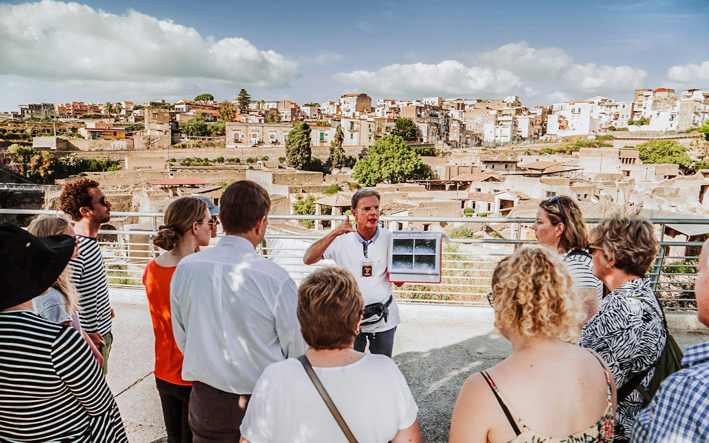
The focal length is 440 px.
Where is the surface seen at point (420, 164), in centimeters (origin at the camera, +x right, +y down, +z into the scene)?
(794, -683, 5319)

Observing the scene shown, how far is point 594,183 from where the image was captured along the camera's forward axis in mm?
39281

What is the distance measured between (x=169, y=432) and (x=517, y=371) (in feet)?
5.99

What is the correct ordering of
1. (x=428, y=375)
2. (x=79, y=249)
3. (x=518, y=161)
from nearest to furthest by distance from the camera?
1. (x=79, y=249)
2. (x=428, y=375)
3. (x=518, y=161)

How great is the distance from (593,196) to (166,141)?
191 ft

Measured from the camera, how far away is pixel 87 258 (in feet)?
8.11

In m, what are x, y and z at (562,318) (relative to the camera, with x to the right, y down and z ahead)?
(0.68, 0.32, 1.46)

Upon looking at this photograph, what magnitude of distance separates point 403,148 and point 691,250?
143 ft

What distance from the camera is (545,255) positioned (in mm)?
1540

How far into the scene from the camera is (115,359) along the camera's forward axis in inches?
152

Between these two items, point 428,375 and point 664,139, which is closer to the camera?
point 428,375

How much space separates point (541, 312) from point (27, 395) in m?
1.68

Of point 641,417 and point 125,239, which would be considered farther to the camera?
point 125,239

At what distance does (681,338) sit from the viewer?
423cm

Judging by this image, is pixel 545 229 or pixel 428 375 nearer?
pixel 545 229

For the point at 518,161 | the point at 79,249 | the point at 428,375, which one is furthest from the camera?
the point at 518,161

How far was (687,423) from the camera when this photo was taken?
1.10 metres

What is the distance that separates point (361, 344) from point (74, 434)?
5.44ft

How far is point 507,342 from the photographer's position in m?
4.21

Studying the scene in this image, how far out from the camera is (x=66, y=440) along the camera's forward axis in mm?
1532

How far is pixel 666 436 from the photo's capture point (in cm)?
115

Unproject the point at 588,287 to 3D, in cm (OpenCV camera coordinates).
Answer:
(122, 35, 232)

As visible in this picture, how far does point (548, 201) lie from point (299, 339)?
1759mm
